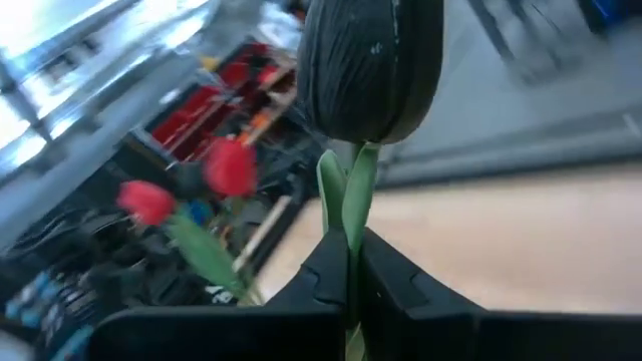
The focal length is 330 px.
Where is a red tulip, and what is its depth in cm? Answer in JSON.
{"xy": [145, 200], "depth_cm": 31.6}
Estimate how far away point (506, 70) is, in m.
2.384
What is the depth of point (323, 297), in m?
0.061
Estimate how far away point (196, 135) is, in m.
4.276
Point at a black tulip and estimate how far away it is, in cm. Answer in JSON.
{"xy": [371, 46], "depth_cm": 8.5}
